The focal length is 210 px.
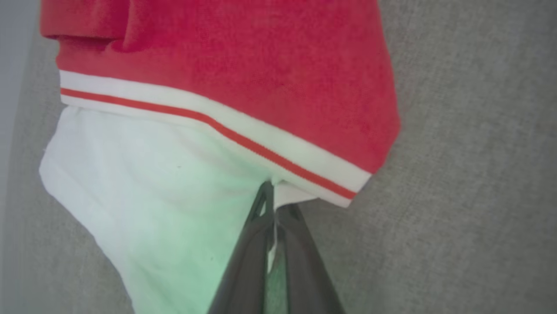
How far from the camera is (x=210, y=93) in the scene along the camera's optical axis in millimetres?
95

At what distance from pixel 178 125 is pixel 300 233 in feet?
0.24

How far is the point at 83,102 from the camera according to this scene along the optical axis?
11.3cm

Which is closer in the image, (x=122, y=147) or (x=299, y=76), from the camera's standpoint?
(x=299, y=76)

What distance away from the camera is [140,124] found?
10.6 centimetres

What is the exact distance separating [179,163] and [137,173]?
0.03m

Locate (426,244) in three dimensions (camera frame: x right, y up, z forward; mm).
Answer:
(57, -36, 80)

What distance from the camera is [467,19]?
0.248ft

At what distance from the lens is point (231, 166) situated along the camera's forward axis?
9.2 centimetres

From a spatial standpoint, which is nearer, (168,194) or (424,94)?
(424,94)

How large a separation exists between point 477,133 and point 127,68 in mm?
154

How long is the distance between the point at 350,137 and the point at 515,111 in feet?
0.19

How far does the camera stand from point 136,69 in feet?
0.34

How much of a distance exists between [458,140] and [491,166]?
15 millimetres

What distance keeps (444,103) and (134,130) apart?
0.449ft

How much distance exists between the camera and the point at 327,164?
8.1 centimetres

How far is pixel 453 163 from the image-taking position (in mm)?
77

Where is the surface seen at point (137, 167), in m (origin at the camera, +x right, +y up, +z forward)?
(-0.069, -0.009, 0.104)

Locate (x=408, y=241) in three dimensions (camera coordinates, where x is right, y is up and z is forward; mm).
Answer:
(51, -35, 81)

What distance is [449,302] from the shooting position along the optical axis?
0.08m
